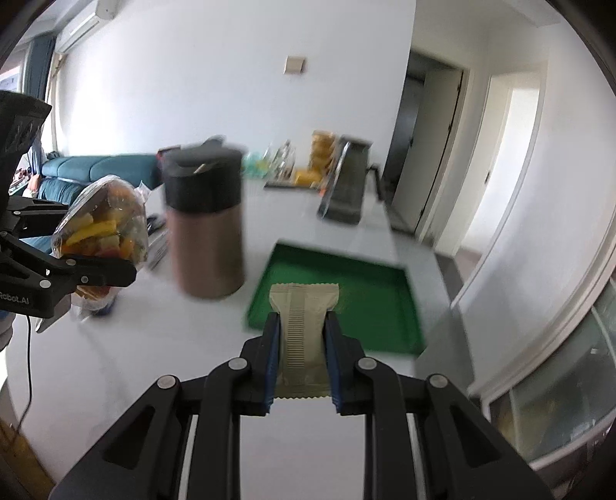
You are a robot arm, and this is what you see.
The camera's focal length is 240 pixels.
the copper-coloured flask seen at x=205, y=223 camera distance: 12.2 in
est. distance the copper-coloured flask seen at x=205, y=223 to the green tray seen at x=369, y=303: 13.0 in
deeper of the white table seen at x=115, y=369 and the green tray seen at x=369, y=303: the green tray
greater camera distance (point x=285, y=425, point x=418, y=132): point x=418, y=132
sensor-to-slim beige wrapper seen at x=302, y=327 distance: 4.3 in
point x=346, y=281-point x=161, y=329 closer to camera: point x=161, y=329
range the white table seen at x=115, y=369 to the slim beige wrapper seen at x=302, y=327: 13.4 in
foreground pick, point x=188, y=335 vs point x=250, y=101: point x=188, y=335
